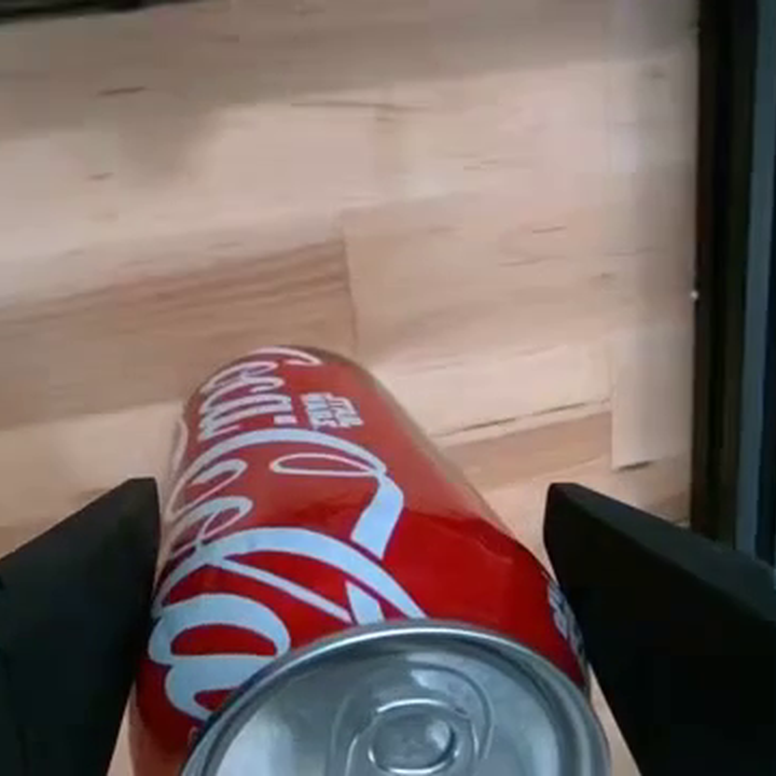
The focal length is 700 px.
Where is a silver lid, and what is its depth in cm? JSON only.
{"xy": [412, 697], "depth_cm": 8.5}
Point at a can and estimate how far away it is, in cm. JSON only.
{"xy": [365, 645], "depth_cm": 8.1}
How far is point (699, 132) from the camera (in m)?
0.188
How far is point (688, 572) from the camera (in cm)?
7.4
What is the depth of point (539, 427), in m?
0.206
